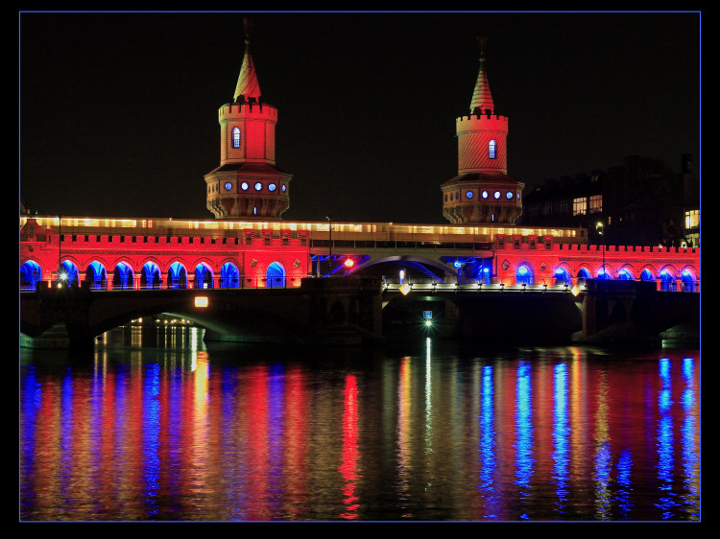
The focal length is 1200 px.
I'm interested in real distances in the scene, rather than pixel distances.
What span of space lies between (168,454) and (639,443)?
18.0m

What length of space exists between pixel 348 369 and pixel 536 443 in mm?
32959

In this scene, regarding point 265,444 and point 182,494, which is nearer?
point 182,494

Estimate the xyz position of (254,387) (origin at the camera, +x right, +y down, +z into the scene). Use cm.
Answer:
(-581, 655, 6612)

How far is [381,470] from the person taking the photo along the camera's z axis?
40281 mm

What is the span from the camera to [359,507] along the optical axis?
34344mm

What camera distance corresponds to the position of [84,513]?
33.4m

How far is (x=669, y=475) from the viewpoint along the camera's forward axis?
39.4 metres

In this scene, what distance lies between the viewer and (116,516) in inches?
1302

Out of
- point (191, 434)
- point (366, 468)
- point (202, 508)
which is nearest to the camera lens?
point (202, 508)

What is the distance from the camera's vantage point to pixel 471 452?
44.0m

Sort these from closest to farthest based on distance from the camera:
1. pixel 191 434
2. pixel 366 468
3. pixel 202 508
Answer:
pixel 202 508 → pixel 366 468 → pixel 191 434

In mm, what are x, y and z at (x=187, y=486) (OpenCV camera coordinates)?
(-5285, 6668, 36688)

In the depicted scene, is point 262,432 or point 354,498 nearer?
point 354,498

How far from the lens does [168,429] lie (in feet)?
162

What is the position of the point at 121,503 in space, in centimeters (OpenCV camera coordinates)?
(-687, 673, 3444)

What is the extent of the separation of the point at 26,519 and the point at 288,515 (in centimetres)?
720

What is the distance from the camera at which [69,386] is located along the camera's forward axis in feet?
213

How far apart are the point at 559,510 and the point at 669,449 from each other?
1264 cm

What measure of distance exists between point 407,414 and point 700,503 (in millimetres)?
23332

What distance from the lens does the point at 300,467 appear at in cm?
4041

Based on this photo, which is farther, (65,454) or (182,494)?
(65,454)

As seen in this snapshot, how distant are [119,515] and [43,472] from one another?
7.23m
